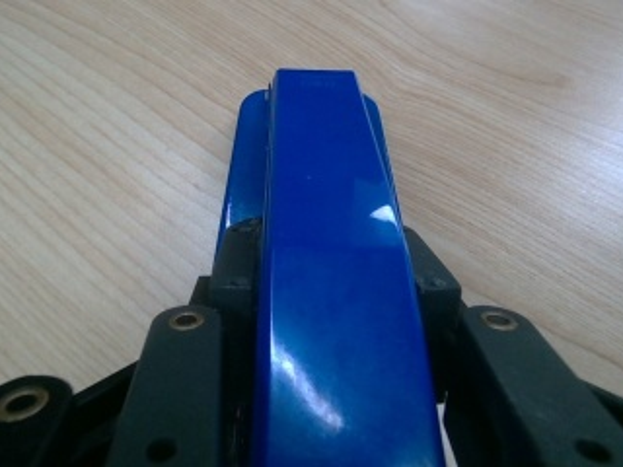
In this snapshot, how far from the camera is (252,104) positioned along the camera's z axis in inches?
5.74

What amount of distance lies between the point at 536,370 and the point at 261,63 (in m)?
0.149

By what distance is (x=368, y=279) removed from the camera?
0.243 feet

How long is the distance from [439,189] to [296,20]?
0.331ft

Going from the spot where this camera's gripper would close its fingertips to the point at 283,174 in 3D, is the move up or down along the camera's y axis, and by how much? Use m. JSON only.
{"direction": "up", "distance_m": 0.021}

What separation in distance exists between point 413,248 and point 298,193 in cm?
2.7

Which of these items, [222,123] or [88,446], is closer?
[88,446]

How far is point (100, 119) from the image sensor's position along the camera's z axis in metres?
0.152

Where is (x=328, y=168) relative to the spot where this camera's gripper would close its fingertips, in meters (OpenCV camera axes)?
(0.002, -0.022, -0.022)

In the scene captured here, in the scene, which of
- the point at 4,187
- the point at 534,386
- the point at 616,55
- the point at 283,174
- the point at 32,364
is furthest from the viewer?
the point at 616,55

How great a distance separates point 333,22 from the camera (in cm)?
18.4

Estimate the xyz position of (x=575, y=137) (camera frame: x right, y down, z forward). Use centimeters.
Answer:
(9.4, -3.5, 15.7)

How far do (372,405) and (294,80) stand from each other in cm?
8.8

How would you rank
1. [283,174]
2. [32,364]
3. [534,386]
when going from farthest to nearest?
[32,364] → [283,174] → [534,386]

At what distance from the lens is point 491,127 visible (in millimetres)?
158

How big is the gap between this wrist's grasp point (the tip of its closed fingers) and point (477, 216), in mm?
60

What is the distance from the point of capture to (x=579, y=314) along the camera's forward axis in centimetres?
12.4

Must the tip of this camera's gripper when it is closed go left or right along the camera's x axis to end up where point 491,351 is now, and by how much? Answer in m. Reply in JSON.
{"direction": "right", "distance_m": 0.026}

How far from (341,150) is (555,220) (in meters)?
0.085

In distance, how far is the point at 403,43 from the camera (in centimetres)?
17.9

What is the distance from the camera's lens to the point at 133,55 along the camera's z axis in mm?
170

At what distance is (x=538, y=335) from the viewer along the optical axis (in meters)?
0.071

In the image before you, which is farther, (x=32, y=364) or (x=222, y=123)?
(x=222, y=123)

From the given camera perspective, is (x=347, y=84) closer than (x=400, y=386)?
No

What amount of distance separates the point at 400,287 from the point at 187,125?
0.111m

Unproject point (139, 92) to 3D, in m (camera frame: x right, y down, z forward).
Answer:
(-0.067, -0.055, 0.160)

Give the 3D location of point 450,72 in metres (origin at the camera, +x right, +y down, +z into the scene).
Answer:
(0.055, -0.064, 0.171)
